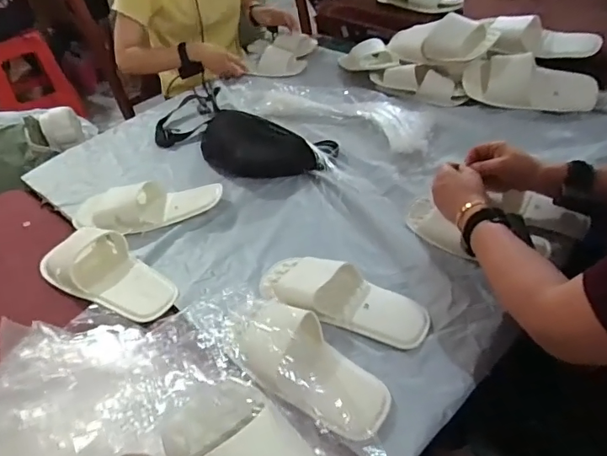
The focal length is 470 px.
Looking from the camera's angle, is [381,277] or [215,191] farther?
[215,191]

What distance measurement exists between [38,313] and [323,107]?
0.657m

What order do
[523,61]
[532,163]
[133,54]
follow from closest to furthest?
[532,163] → [523,61] → [133,54]

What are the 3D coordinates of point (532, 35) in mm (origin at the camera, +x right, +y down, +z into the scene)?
(481, -403, 992)

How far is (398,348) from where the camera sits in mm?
621

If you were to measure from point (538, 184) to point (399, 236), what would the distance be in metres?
0.229

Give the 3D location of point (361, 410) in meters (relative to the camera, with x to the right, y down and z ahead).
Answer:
(0.070, 0.219, 0.573)

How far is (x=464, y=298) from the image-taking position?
65.5cm

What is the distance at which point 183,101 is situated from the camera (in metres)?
1.130

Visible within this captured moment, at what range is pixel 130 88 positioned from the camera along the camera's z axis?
1.518 m

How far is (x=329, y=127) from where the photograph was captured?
42.06 inches

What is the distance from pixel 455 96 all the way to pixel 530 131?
173 millimetres

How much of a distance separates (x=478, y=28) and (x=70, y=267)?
2.814 ft

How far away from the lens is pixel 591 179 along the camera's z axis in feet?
2.190

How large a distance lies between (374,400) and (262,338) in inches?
6.44

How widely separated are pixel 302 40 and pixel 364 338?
0.873m

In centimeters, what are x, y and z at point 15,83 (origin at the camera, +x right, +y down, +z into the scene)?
(-131.4, -65.7, 215.1)

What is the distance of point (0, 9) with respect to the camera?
6.222 feet

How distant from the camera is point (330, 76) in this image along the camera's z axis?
1207 millimetres

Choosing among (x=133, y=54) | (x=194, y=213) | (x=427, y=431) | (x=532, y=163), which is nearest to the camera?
(x=427, y=431)

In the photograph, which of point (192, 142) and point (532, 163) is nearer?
point (532, 163)

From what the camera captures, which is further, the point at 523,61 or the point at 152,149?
the point at 152,149

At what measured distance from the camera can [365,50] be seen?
1.100 meters
